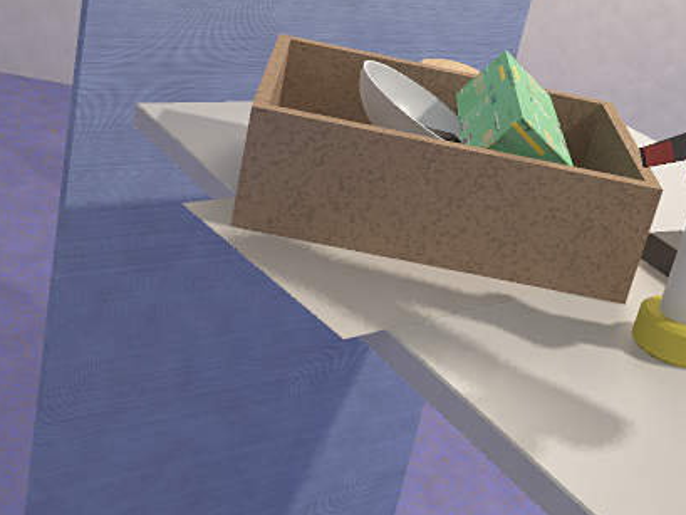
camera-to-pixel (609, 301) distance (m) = 1.066
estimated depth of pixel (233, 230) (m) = 1.043
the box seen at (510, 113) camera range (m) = 1.048
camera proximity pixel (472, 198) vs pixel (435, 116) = pixel (472, 198)
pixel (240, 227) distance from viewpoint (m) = 1.049
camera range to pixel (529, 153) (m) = 1.033
